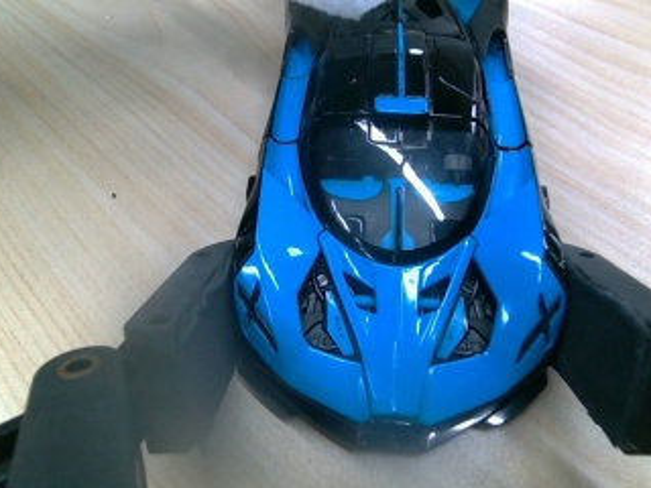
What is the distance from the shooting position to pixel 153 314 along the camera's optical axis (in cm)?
6.3

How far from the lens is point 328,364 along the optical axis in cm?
8.2

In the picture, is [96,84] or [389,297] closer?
[389,297]

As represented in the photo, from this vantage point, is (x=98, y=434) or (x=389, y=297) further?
(x=389, y=297)

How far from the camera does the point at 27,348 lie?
10.7 cm

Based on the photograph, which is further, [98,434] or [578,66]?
[578,66]

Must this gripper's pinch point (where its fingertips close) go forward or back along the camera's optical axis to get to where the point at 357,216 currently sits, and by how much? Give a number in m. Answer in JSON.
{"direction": "back", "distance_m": 0.019}

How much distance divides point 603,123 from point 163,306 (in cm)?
14.0

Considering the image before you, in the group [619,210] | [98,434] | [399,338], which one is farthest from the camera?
[619,210]

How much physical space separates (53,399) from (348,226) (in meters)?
0.057

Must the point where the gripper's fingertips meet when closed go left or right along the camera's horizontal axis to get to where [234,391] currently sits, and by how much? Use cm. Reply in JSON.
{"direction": "left", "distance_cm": 3.5}

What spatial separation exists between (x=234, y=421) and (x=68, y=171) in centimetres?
9.1

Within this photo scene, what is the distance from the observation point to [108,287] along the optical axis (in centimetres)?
11.4

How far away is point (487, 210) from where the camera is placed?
91mm

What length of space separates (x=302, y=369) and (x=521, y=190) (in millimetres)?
57

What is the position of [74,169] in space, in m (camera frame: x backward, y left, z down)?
(-0.135, 0.074, -0.022)

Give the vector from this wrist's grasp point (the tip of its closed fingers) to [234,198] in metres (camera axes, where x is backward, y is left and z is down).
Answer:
(-0.015, 0.041, -0.019)

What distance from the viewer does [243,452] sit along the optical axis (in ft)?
0.305

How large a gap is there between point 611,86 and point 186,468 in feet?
0.550

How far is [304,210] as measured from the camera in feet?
0.310

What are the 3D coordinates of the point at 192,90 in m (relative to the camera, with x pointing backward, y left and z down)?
(-0.150, 0.044, -0.051)

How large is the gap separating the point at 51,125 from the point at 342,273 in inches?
4.55

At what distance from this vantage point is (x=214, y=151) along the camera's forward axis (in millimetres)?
136

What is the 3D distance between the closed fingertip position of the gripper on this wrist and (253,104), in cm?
7.3

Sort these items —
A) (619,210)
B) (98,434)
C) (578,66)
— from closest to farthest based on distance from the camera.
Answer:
(98,434) → (619,210) → (578,66)

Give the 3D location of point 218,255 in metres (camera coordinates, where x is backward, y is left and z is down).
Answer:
(-0.083, 0.020, 0.002)

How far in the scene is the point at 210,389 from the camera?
7.0cm
